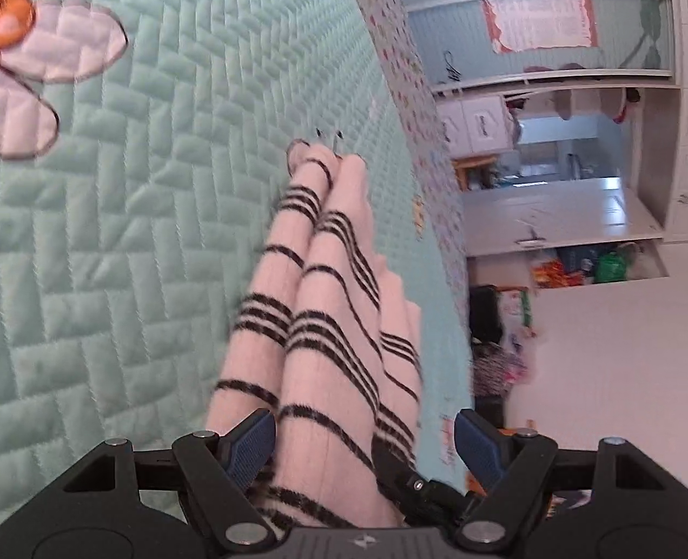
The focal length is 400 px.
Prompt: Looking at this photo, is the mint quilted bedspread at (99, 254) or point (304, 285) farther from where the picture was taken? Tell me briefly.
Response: It would be point (304, 285).

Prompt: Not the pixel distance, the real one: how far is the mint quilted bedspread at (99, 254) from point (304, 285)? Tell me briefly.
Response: Around 0.108 meters, point to point.

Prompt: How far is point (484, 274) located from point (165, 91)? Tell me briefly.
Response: About 2.682 meters apart.

